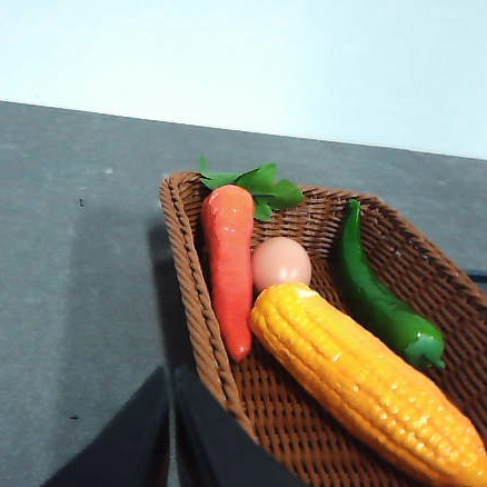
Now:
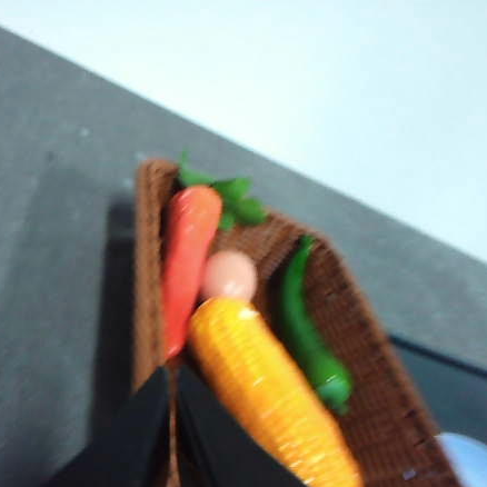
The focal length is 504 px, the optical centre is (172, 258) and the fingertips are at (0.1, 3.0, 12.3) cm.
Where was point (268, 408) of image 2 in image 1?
[356, 380]
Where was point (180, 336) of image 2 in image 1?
[246, 333]
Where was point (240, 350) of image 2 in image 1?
[309, 332]
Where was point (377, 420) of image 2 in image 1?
[481, 367]
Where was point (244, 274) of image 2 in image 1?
[295, 256]
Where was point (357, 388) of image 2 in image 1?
[450, 339]
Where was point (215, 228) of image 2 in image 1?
[252, 221]
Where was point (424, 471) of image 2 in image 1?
out of view
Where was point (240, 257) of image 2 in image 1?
[287, 241]
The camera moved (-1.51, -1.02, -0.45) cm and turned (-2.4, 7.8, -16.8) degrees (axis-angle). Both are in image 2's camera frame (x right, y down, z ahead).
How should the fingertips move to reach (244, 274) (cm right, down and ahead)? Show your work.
Match in image 1: (295, 256)
Lens distortion: small
With the camera's turn undone = (295, 256) rotated by (2.4, -7.8, 16.8) degrees = (224, 260)
Shift in x = 224 - 244 = -20 px
Pixels from centre = 224 - 172 = 52 px
Depth = (focal length * move right - pixels from centre * move ahead) / shift = (504 * (-1.51) - 52 * (-0.45)) / (-20) = (-761.04 - (-23.4)) / (-20) = -737.64 / (-20) = 36.9 cm
Right of the camera = (x - centre x) * depth / focal length = (244 - 172) * 36.9 / 504 = 5.3 cm
Down from the camera = (y - centre y) * depth / focal length = (274 - 258) * 36.9 / 504 = 1.2 cm
Offset = (right, down, depth) - fingertips = (5.3, 1.2, 36.9) - (0.1, 3.0, 12.3) = (5.2, -1.8, 24.6) cm
Would closing now pinch that exact spot? no
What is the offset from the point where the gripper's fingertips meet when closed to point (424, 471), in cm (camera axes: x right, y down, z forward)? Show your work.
Match in image 1: out of view, so can't triangulate
Depth ~ 28.7 cm
Right of the camera ~ 14.2 cm
Down from the camera ~ 12.1 cm
Offset = (right, down, depth) - fingertips = (14.2, 12.1, 28.7) - (0.1, 3.0, 12.3) = (14.1, 9.1, 16.4) cm
Would closing now pinch that exact spot? no
